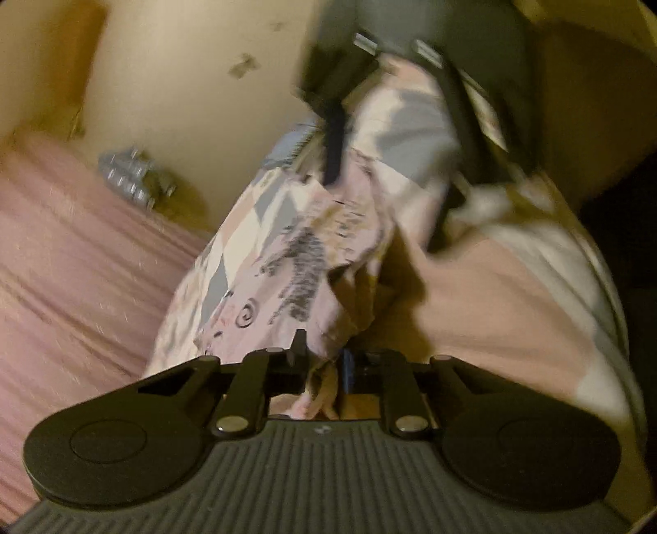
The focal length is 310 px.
If I drew a straight line from the cream wall at [184, 82] to the spot at pixel [489, 275], how long would it be?
Answer: The direct distance between the cream wall at [184, 82] and the spot at pixel [489, 275] works out to 216.9 centimetres.
Tell me the distance from the camera to the cream wall at [184, 82].
Answer: From the lens, the cream wall at [184, 82] is about 162.7 centimetres away.
Tell me the distance from the viewpoint to the spot at pixel [540, 155].
Answer: Seen from the camera, the spot at pixel [540, 155] lies at a depth of 8.4 centimetres.
What's the 3D distance the spot at pixel [476, 121] to the spot at pixel [540, 155]?
Answer: The 3D distance between the spot at pixel [476, 121] and the spot at pixel [540, 155] comes to 2.7 centimetres.
Which one is more distant from the lens: the spot at pixel [489, 275] or the spot at pixel [212, 192]?
Answer: Measured from the camera, the farther of the spot at pixel [489, 275] and the spot at pixel [212, 192] is the spot at pixel [212, 192].
